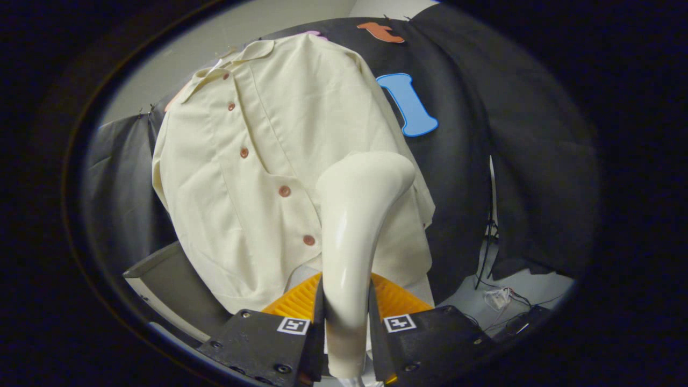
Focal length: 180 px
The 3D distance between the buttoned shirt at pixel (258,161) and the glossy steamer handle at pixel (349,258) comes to 17.4 centimeters.
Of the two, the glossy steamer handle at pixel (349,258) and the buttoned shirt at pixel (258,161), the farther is the buttoned shirt.
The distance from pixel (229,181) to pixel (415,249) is 27.8 centimeters.
